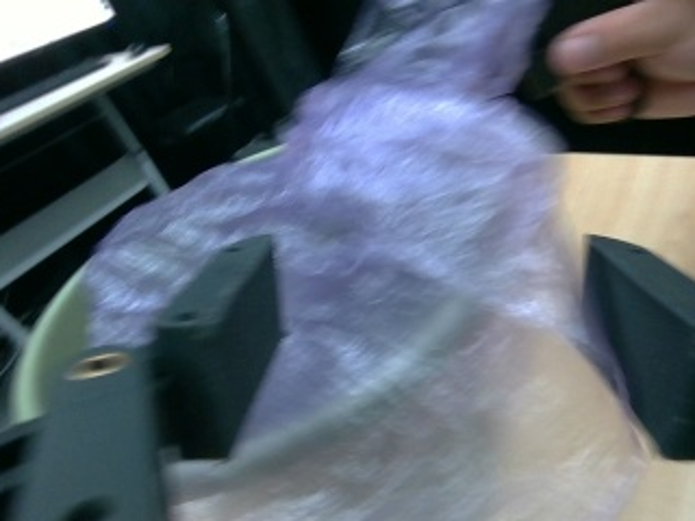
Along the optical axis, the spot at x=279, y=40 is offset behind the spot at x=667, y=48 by one hundred twenty-five centimetres.
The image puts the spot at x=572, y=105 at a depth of twenty-six centimetres.
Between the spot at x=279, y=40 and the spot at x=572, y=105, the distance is one hundred thirty-seven centimetres.
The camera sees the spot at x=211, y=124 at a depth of one hundred ninety-six centimetres.
